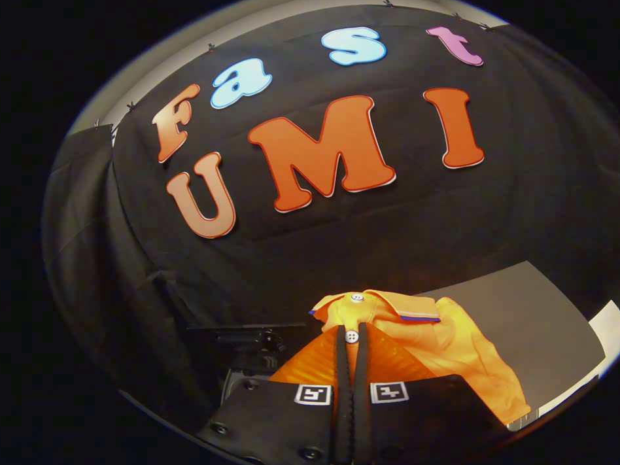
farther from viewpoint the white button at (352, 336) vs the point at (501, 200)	point at (501, 200)
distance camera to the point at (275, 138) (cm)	56.9
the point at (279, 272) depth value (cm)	76.1
